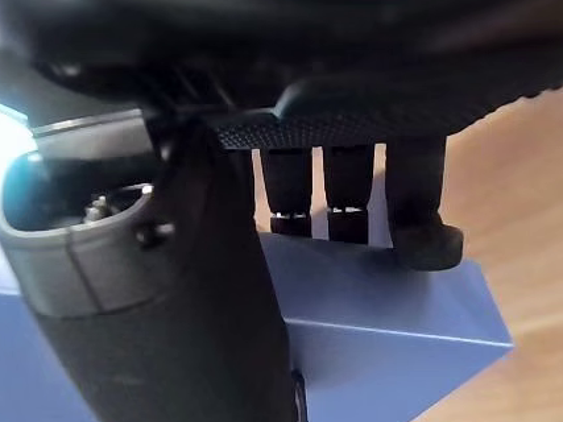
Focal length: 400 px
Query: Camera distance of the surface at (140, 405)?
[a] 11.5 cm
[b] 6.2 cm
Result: [b] 6.2 cm
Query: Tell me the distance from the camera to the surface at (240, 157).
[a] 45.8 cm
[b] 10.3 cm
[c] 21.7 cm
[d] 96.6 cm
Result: [b] 10.3 cm
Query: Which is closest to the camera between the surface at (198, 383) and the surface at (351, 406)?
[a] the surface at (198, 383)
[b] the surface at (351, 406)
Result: [a] the surface at (198, 383)
